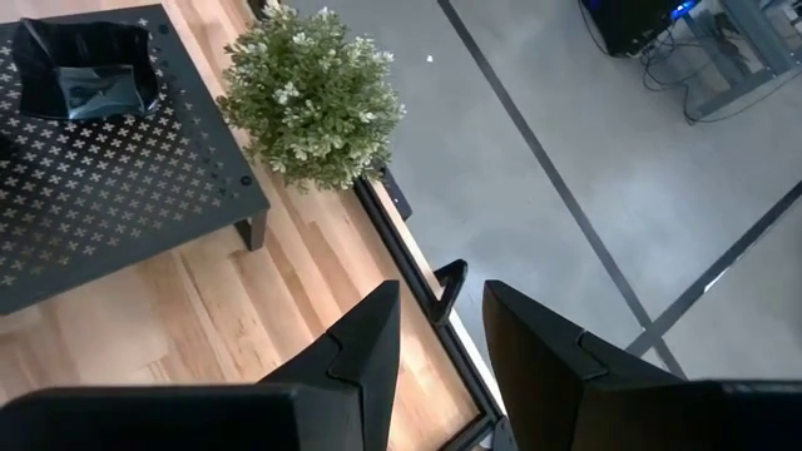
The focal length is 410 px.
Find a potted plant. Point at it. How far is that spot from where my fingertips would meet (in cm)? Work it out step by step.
Where the fingertips would meet: pixel (447, 295), depth: about 10.9 cm
Potted plant: pixel (310, 99), depth: about 39.0 cm
Forward = object depth - fingertip depth = 39.0 - 10.9 = 28.1 cm
Right of the fingertips: about -10.5 cm
Down from the fingertips: about -14.1 cm
Total distance = sqrt(forward^2 + right^2 + down^2) = sqrt(28.1^2 + (-10.5)^2 + (-14.1)^2) = 33.1 cm
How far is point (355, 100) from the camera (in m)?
0.401
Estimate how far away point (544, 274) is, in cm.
170.9
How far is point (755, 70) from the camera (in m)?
2.452
